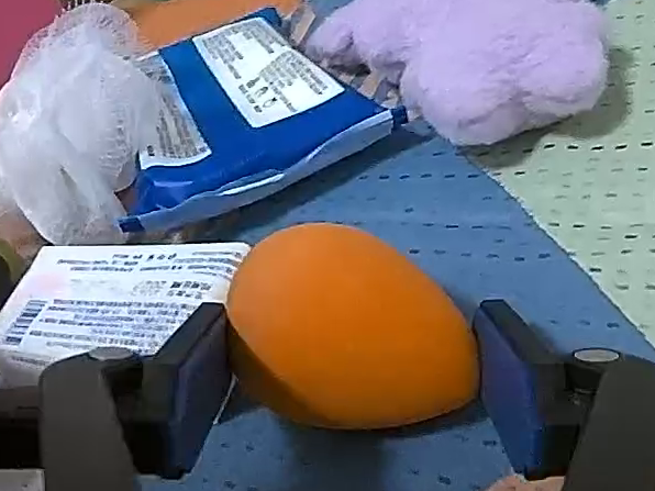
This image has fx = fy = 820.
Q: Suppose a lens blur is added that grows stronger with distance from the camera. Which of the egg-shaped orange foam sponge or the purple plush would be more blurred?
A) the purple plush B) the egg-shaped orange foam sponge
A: A
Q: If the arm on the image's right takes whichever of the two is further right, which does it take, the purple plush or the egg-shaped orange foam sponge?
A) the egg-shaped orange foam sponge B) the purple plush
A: B
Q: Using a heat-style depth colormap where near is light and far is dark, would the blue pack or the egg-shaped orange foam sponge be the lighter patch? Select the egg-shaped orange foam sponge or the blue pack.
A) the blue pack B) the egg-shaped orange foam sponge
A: B
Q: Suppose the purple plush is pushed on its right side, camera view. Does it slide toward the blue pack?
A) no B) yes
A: B
